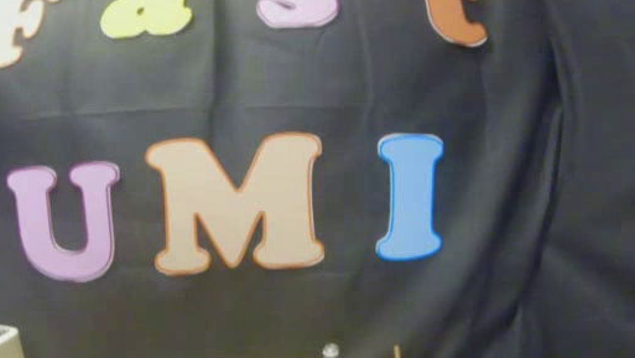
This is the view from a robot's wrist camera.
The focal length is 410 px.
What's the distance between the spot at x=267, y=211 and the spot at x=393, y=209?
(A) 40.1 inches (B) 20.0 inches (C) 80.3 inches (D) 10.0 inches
(D) 10.0 inches
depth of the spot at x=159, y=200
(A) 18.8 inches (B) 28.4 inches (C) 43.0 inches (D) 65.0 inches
(B) 28.4 inches
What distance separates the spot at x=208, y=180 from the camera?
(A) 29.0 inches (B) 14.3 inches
(A) 29.0 inches
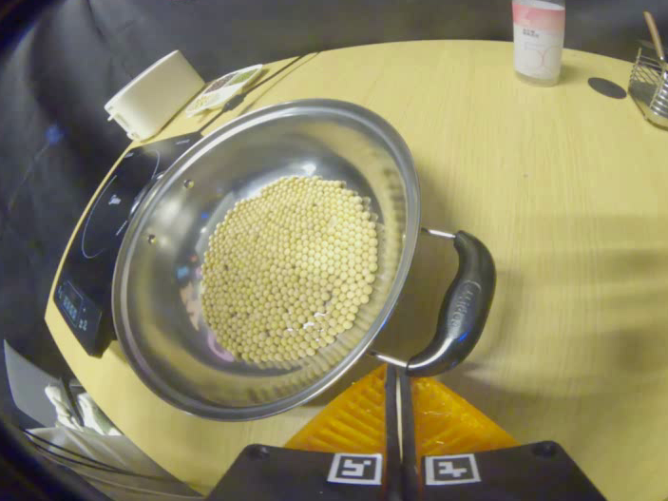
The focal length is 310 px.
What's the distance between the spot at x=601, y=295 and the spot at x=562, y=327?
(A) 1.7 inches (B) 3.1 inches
(A) 1.7 inches
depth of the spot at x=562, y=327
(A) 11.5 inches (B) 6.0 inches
(B) 6.0 inches
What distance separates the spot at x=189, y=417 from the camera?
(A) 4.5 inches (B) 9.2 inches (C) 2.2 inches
(B) 9.2 inches
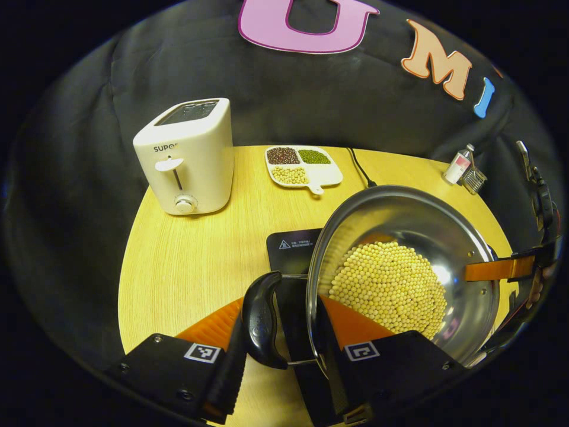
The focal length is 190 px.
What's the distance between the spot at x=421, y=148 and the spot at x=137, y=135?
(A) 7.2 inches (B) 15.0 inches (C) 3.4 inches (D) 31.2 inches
(D) 31.2 inches
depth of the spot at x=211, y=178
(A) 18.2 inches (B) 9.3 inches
(B) 9.3 inches
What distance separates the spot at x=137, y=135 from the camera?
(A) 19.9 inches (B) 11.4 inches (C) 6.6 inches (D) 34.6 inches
(C) 6.6 inches
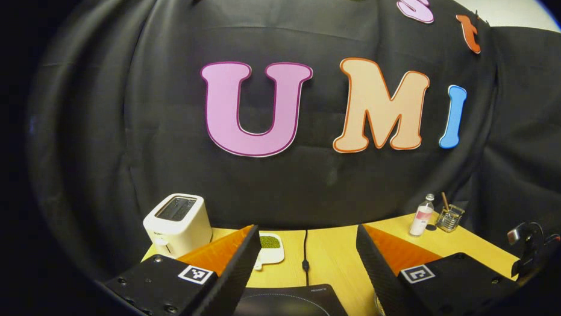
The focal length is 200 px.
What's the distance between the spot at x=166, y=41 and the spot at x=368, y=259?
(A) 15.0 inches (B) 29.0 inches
(B) 29.0 inches
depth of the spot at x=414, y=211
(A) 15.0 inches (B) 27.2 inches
(B) 27.2 inches
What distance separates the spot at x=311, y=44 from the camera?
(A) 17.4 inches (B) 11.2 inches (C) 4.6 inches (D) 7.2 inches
(A) 17.4 inches
